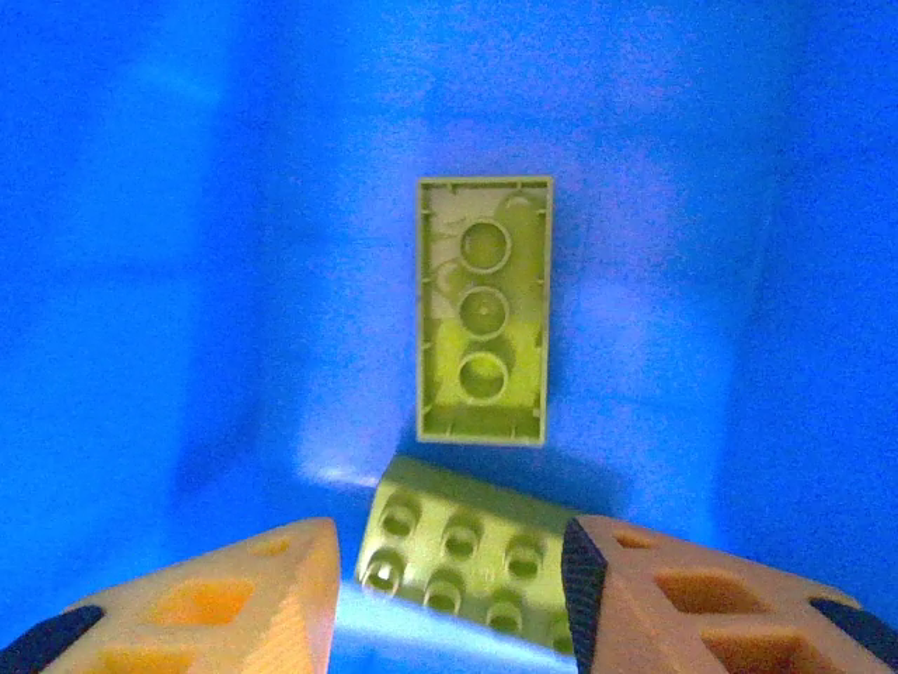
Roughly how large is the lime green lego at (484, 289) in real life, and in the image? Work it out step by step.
Physical span ~ 6.2 cm
Edge pixels: (483, 442), (485, 178)
Apparent span = sqrt((485 - 483)**2 + (442 - 178)**2) = 264 px
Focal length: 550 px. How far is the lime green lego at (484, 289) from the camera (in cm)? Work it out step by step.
Distance = focal length * physical span / apparent span = 550 * 6.2 / 264 = 12.9 cm
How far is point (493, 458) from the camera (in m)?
0.15
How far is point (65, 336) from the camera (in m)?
0.09
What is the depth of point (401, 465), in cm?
14.5
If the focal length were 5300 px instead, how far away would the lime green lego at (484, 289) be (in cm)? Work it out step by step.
Distance = focal length * physical span / apparent span = 5300 * 6.2 / 264 = 124.5 cm
